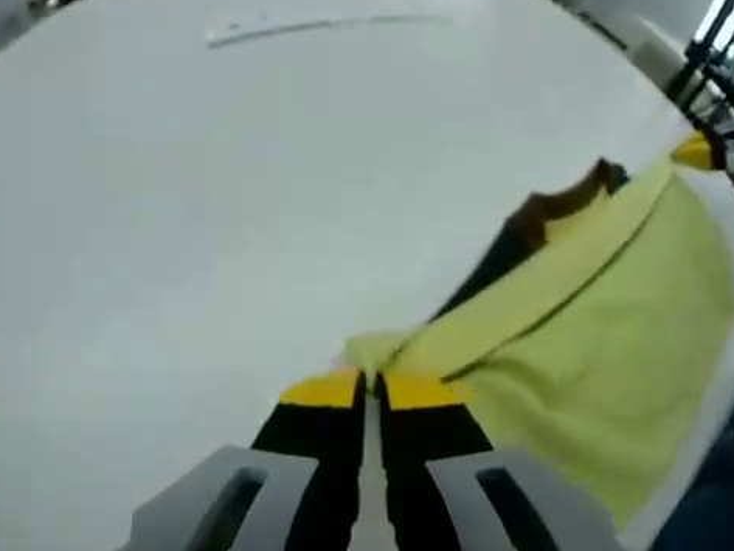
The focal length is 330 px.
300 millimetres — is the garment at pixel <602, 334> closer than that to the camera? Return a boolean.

True

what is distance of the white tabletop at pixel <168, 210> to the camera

It's about 165 millimetres away.

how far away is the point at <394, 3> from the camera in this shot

I'd estimate 312 millimetres.

